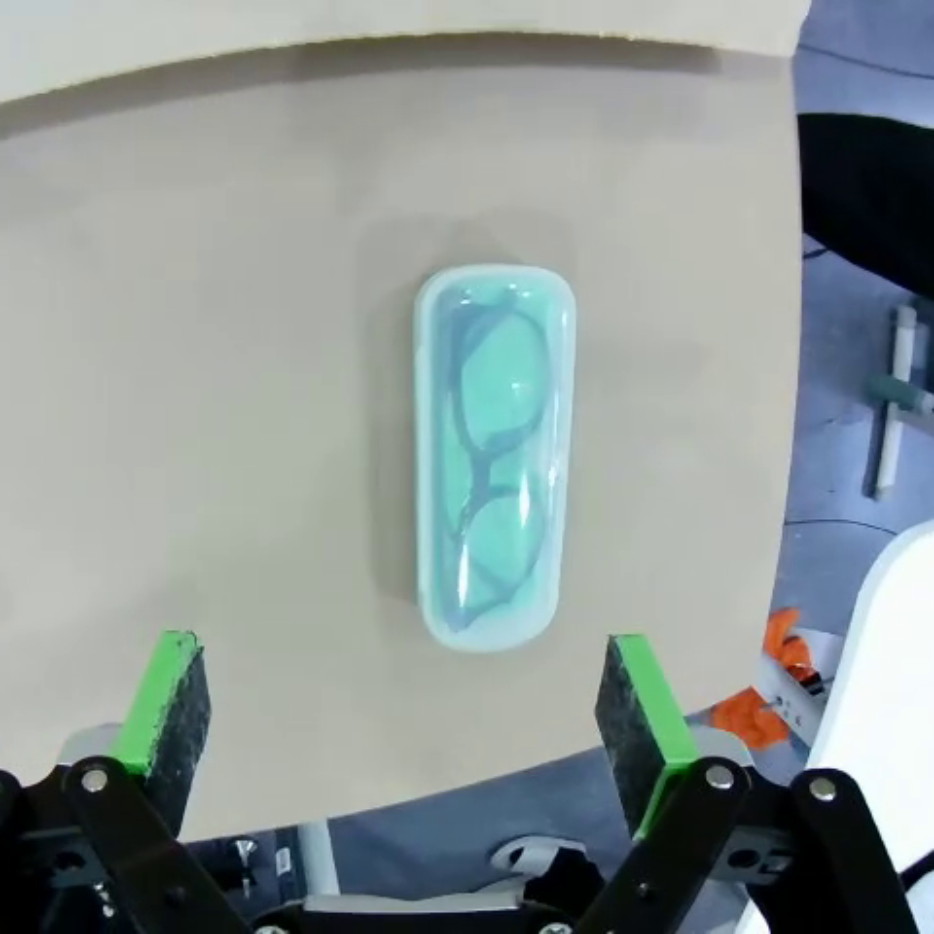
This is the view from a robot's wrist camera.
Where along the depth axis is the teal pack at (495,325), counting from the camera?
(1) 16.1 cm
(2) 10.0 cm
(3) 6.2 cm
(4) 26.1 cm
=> (4) 26.1 cm
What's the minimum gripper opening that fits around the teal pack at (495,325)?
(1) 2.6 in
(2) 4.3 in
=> (1) 2.6 in
